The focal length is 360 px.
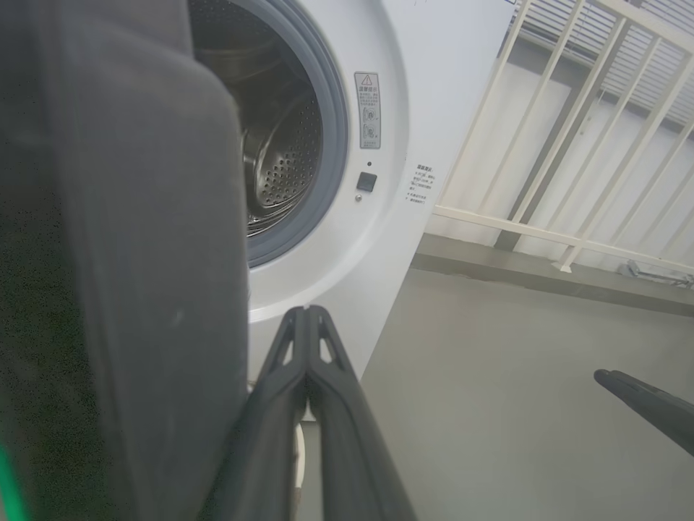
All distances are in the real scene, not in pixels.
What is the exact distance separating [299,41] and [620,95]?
137.3 cm

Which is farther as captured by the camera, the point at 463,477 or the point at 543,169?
the point at 543,169

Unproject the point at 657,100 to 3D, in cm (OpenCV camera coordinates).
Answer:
(106.4, -55.0, 126.1)

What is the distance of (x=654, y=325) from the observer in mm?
1505

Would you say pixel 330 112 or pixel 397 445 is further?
pixel 397 445

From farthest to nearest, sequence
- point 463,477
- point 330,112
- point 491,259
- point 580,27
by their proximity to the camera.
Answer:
point 491,259, point 580,27, point 463,477, point 330,112

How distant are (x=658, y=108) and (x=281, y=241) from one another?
1.484 metres

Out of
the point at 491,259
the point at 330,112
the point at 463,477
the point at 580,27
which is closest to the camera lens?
the point at 330,112

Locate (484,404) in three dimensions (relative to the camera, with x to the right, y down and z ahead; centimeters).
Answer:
(30.6, 32.2, 83.6)

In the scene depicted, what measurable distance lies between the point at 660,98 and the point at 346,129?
142.9 cm

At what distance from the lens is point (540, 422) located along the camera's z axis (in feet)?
2.746

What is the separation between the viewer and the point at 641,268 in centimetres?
164.1

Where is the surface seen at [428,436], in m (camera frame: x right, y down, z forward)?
(0.154, 0.338, 0.708)

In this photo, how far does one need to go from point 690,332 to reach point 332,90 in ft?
6.269

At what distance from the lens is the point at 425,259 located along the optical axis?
1.388 m

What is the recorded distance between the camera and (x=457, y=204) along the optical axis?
143.0 cm

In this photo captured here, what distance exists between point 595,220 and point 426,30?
1.412 m

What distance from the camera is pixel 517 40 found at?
1.149 meters

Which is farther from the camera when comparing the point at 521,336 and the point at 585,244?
the point at 585,244

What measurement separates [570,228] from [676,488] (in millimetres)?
983

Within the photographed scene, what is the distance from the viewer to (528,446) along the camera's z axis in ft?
2.505

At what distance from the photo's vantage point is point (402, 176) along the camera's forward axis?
431 mm

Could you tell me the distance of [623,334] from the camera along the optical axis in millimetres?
1350
